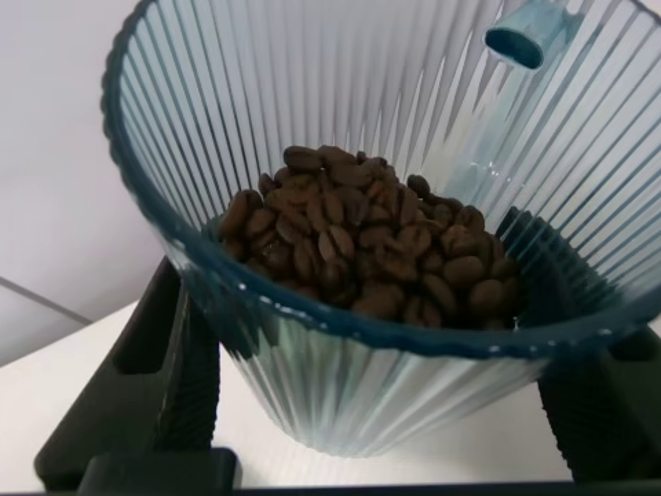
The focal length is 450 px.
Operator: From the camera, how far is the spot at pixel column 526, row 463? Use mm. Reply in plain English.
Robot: Roughly 183 mm.
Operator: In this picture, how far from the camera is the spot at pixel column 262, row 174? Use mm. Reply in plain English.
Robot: Looks like 125 mm.
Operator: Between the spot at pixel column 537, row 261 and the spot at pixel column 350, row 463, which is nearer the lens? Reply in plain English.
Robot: The spot at pixel column 537, row 261.
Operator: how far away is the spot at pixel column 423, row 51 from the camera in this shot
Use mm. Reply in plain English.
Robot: Roughly 116 mm from the viewpoint.
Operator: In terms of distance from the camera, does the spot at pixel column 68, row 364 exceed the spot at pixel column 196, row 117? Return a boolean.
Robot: true
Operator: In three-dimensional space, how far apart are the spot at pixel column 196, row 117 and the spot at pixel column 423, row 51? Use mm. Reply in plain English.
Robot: Best guess: 62 mm.
